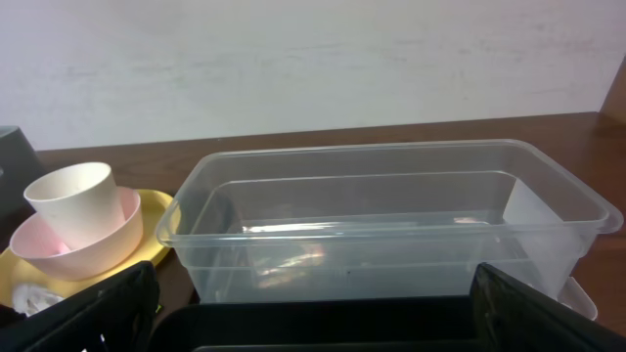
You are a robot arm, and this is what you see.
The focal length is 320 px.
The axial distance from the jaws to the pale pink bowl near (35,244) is eighteen centimetres.
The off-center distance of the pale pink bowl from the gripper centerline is twenty-eight centimetres left.
